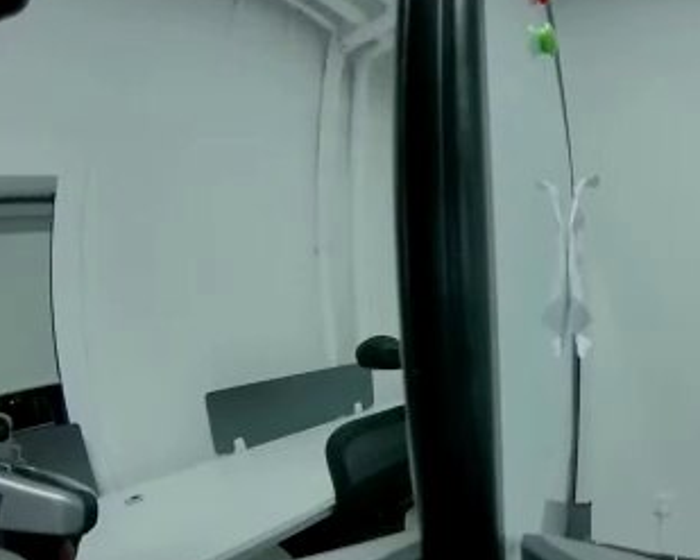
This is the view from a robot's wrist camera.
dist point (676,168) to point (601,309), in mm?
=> about 680mm
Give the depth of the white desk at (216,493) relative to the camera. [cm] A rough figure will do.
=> about 100cm
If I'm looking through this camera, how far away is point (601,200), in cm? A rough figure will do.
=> about 121cm
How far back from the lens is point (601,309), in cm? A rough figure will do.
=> about 117cm
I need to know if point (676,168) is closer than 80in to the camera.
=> yes
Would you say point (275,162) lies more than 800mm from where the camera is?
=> yes
